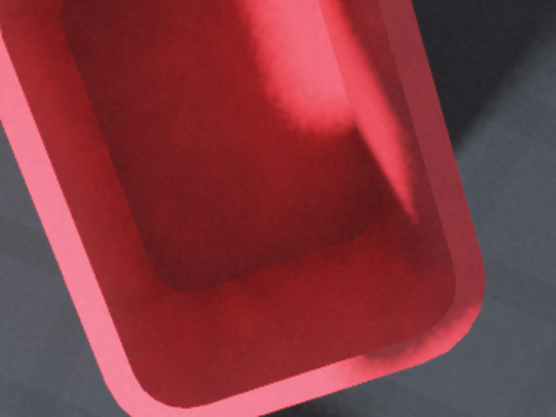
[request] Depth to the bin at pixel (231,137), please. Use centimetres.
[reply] Estimated at 24.2 cm.
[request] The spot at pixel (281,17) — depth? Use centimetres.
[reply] I'd estimate 23.7 cm.
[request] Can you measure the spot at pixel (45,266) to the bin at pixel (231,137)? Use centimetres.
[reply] 6.0 cm or so.
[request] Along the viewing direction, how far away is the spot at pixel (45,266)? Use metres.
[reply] About 0.248 m.
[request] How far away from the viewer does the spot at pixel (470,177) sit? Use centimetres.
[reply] Its depth is about 25.3 cm.
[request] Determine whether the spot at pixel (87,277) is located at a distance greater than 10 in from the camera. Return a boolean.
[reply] False
